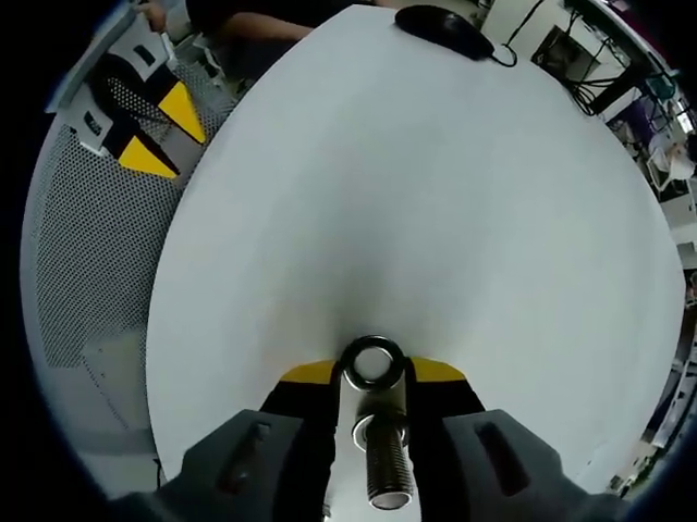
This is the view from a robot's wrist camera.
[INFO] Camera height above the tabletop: 5 in
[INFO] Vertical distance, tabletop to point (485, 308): 0 in
